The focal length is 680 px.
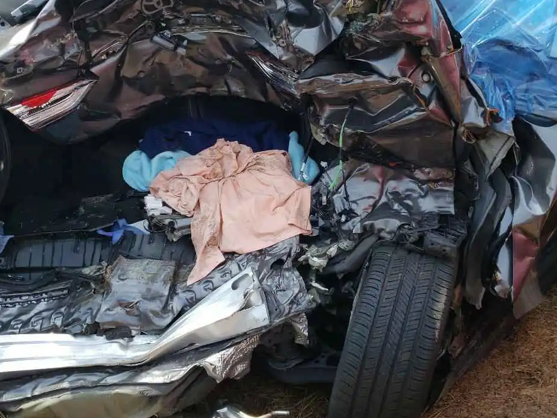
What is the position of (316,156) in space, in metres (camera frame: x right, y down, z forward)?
(0.17, -0.24, 3.10)

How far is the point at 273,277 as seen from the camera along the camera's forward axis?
2585mm

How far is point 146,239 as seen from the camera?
300 cm

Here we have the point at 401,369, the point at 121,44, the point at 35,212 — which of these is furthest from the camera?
the point at 35,212

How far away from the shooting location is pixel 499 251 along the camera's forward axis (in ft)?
7.68

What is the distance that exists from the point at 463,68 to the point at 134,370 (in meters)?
1.53

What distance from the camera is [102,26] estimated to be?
8.15 feet

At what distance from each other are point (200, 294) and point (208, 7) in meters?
1.08

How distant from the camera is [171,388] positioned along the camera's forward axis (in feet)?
7.71

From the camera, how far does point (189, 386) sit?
2400 mm

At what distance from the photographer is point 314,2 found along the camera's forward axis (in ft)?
6.82

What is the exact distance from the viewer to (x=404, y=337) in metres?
2.20

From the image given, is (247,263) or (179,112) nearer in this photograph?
(247,263)

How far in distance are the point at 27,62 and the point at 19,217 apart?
971mm

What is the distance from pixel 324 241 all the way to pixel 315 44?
0.86 metres

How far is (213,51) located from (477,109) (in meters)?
1.14

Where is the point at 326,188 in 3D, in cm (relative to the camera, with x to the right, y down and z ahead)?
(20, -9, 284)

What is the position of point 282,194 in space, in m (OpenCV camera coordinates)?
(0.02, -0.06, 2.91)

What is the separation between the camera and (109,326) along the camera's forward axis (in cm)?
255

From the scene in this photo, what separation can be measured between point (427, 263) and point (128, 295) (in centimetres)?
115

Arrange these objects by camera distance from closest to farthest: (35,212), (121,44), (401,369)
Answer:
(401,369), (121,44), (35,212)

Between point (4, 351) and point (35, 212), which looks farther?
point (35, 212)

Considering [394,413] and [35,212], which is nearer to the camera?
[394,413]
